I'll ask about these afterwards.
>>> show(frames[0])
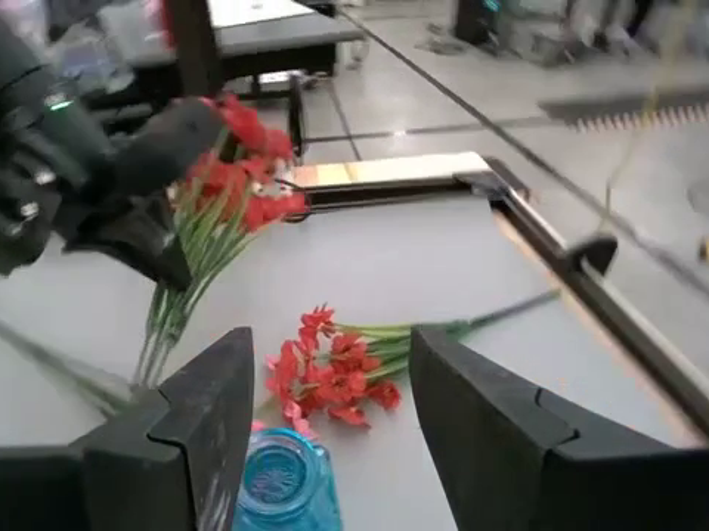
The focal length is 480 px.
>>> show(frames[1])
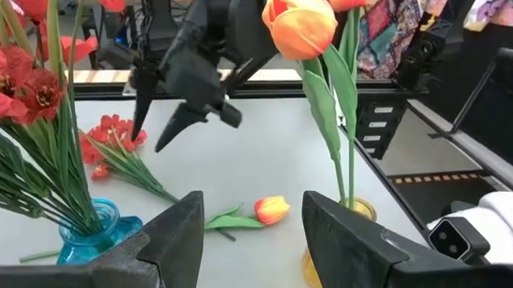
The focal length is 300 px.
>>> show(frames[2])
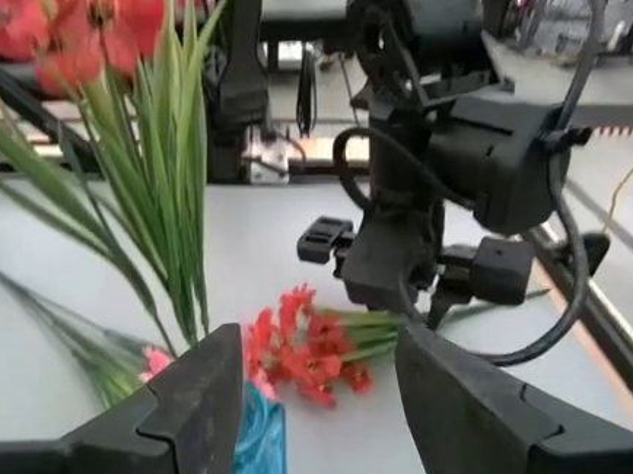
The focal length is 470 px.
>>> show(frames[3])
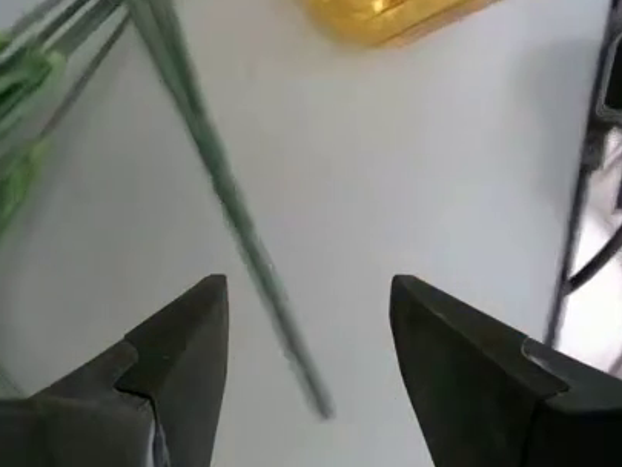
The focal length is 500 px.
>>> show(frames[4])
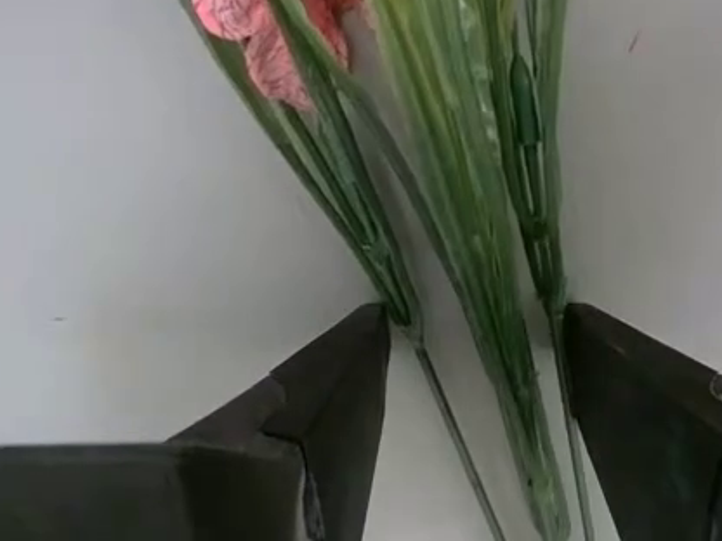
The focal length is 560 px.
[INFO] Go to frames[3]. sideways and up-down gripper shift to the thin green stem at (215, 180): 0.026 m left; 0.011 m up
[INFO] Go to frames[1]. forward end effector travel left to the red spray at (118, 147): 0.357 m
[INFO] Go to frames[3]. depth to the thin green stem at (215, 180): 0.159 m
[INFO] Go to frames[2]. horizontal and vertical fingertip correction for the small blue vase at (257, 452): 0.020 m left; 0.111 m down
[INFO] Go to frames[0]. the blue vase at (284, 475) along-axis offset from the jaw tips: 0.083 m
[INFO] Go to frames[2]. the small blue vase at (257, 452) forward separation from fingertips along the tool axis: 0.087 m
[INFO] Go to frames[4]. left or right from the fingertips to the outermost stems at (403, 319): Left
